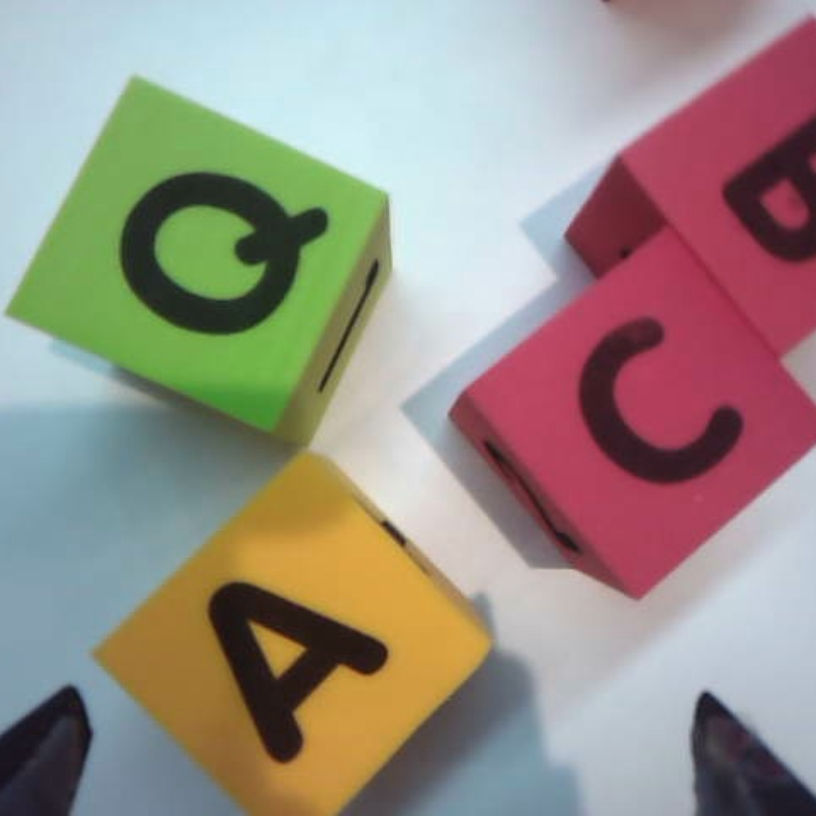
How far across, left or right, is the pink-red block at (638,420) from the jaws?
Right 4.1 centimeters.
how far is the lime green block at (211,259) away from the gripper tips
8.7 centimeters.
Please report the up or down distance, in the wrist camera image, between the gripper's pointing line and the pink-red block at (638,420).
Up 0.8 centimeters.
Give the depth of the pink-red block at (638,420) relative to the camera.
14.3 centimeters.
